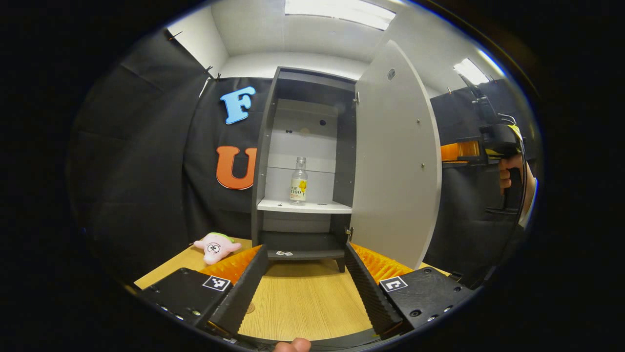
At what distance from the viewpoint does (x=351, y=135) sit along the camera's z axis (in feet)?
2.039

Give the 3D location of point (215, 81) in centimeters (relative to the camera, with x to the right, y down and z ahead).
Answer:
(-76.7, -87.0, 84.9)

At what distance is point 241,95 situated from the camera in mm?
910

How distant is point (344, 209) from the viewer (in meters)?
0.522

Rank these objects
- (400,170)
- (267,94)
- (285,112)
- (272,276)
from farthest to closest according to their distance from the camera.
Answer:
(267,94)
(285,112)
(272,276)
(400,170)

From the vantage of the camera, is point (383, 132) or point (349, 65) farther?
point (349, 65)

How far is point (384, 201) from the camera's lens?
366mm

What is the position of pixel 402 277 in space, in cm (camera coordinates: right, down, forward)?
(5.8, 7.3, 6.7)

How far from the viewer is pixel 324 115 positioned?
825 millimetres

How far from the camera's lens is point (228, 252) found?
1.765 feet

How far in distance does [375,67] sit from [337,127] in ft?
1.501

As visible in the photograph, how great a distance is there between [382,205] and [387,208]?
0.024 meters

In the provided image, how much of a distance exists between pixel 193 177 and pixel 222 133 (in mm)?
373

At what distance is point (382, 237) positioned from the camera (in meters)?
0.341

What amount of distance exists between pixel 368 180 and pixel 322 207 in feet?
0.627

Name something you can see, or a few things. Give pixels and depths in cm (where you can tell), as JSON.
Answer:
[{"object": "grey cabinet door", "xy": [398, 166], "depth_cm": 32.8}, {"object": "wooden table", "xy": [302, 303]}, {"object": "bottle", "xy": [299, 181], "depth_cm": 55.9}, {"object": "coaster", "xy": [250, 308]}, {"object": "pink plush toy", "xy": [216, 247], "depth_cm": 51.4}]

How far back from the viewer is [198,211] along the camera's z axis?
807 millimetres

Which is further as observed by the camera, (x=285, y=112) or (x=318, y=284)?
(x=285, y=112)
